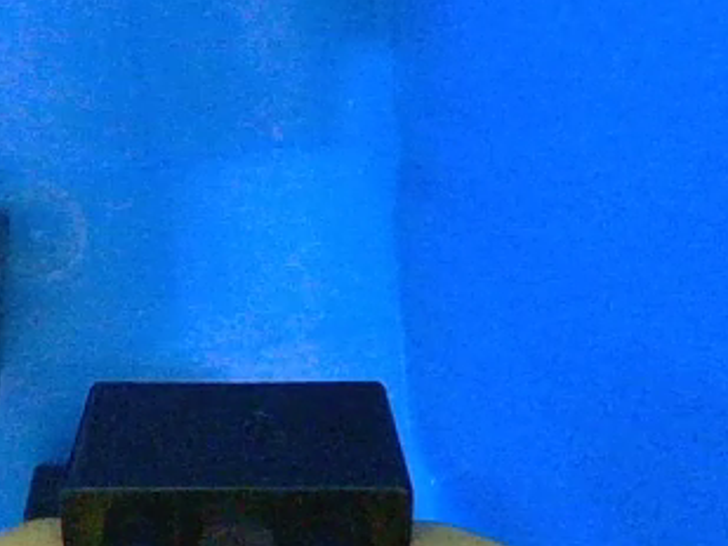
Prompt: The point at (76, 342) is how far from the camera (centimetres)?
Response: 15.8 cm

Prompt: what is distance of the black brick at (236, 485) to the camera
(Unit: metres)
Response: 0.082 m

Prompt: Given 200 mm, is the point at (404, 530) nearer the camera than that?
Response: yes

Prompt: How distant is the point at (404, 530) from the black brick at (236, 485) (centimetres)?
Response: 1.5 cm

